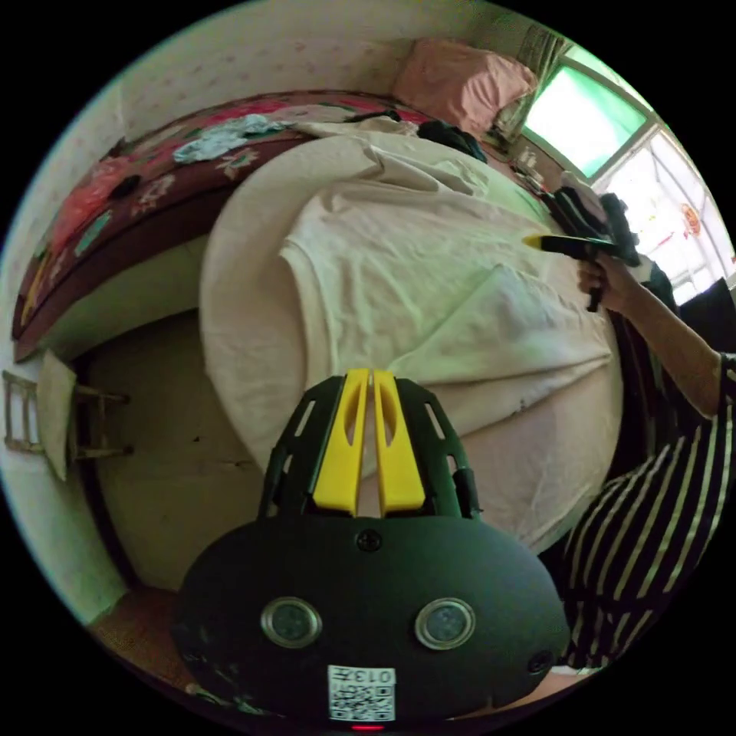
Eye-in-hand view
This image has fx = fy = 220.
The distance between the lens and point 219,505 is 70.3 centimeters.
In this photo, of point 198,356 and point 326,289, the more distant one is point 198,356.
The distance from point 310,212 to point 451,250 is 20.0 centimeters.
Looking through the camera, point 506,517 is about 19.9 centimeters away.
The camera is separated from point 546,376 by 24.3 centimeters.
